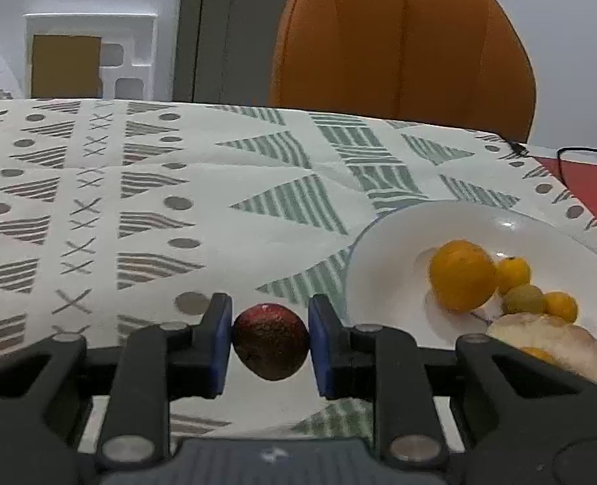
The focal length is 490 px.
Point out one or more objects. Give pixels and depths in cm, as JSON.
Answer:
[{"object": "dark red fruit", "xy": [270, 349], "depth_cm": 12.9}]

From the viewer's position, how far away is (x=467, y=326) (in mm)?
273

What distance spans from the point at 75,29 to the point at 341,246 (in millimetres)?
1480

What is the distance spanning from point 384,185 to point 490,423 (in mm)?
320

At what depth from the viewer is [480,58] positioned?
2.464ft

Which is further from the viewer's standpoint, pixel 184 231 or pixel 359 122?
pixel 359 122

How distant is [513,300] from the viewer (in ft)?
0.887

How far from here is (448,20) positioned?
72.6 cm

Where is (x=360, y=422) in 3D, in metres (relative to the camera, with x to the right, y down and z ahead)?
(0.029, 0.083, 0.214)

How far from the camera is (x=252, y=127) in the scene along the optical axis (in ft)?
1.429

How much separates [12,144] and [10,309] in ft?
0.639

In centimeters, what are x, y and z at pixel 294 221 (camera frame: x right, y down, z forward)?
(-0.3, -1.4, 32.8)

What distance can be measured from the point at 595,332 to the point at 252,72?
1.555 metres

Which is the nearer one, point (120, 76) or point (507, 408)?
point (507, 408)

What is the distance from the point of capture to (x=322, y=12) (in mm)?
627

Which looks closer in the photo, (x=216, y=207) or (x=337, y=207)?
(x=216, y=207)

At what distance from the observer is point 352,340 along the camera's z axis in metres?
0.111

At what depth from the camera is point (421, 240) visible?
292 millimetres
